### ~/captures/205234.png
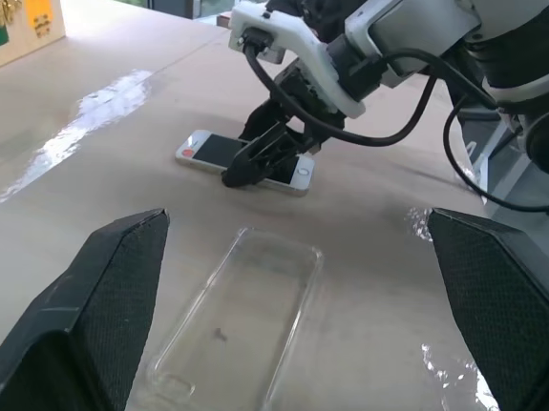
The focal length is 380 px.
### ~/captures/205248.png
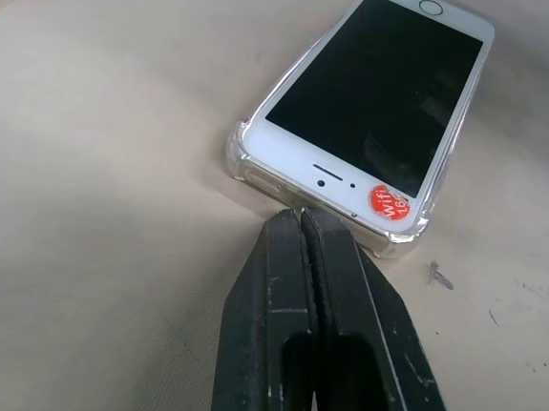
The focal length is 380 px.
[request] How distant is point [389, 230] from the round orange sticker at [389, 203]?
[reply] Around 0.9 centimeters.
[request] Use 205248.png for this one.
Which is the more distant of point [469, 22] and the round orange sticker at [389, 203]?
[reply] Point [469, 22].
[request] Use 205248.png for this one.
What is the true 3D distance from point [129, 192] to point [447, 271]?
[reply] Around 9.4 centimeters.
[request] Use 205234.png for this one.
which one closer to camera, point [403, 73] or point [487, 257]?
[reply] Point [487, 257].
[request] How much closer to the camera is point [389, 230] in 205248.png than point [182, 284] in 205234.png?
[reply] 12.4 centimeters.
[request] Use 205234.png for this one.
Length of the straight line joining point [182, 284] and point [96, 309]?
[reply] Around 17.0 centimeters.
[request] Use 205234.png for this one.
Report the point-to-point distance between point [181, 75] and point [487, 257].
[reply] Around 45.5 centimeters.
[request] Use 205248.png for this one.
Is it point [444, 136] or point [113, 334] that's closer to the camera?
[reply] Point [113, 334].
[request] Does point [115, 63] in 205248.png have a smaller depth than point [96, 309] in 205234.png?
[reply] No.
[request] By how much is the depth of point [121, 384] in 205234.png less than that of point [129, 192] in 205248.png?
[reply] 3.6 centimeters.
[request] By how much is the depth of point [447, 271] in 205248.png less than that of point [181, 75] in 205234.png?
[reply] 35.7 centimeters.
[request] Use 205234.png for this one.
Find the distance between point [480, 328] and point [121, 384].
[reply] Around 7.2 centimeters.
